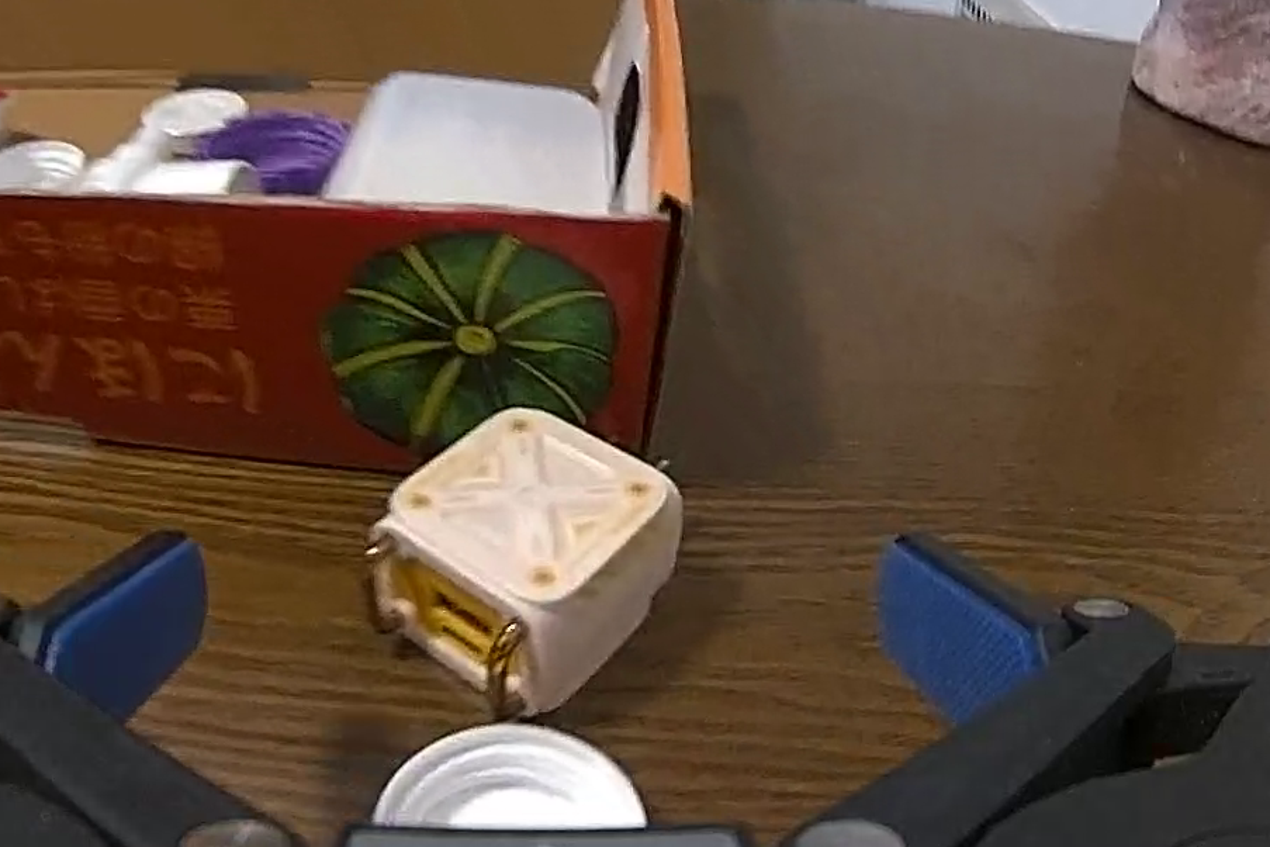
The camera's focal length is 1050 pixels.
Would cropping away the right half of this picture keep the part of the cardboard box at x=158, y=324 in view?
(a) no
(b) yes
Answer: b
If this photo were flipped vertically, which side would the cardboard box at x=158, y=324 be on, right or left?
(a) right
(b) left
Answer: b
